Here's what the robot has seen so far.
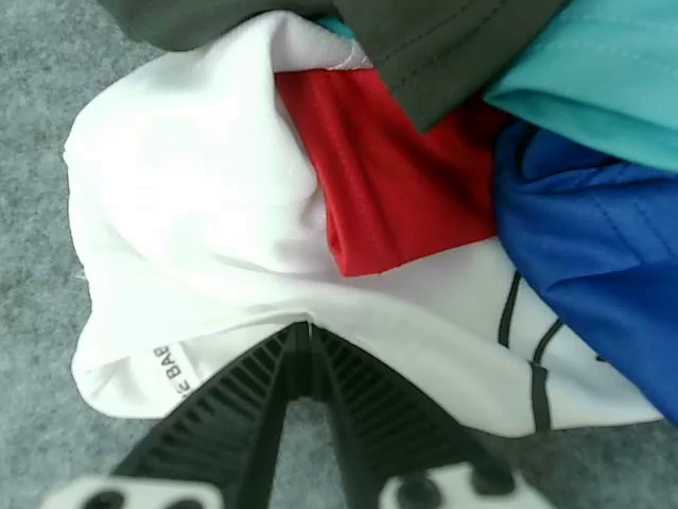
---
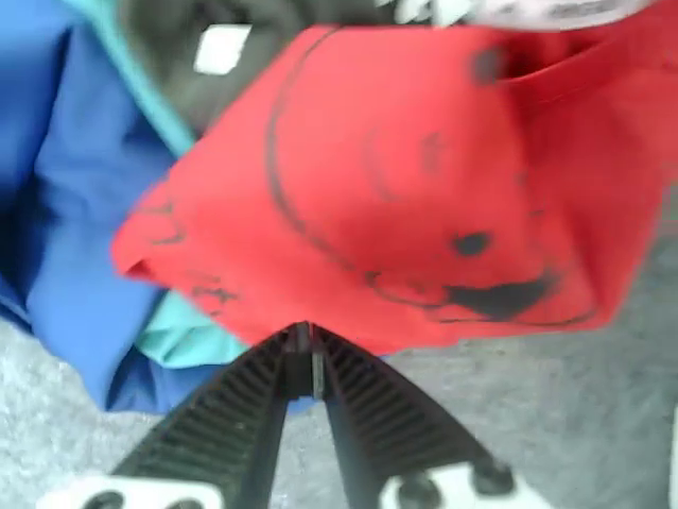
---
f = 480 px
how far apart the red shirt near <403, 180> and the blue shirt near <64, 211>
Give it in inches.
I get 5.2 inches.
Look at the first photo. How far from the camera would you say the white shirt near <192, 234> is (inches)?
5.0 inches from the camera.
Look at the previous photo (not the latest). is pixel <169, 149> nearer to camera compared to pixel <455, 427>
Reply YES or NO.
NO
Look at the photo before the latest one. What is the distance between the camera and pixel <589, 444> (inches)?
Approximately 5.5 inches.
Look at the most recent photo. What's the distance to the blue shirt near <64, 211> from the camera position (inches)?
It's roughly 6.9 inches from the lens.
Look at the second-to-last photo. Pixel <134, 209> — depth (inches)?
5.0 inches or so.
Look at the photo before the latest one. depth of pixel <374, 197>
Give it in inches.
5.2 inches from the camera.
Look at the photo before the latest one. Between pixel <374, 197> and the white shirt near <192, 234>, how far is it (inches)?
Around 2.0 inches, point to point.
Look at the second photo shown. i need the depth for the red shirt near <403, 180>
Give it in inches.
Estimated at 4.4 inches.
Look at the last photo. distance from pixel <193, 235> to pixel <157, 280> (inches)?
My estimate is 1.7 inches.
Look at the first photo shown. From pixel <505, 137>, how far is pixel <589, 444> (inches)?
About 3.6 inches.
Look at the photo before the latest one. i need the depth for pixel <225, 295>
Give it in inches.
5.1 inches or so.
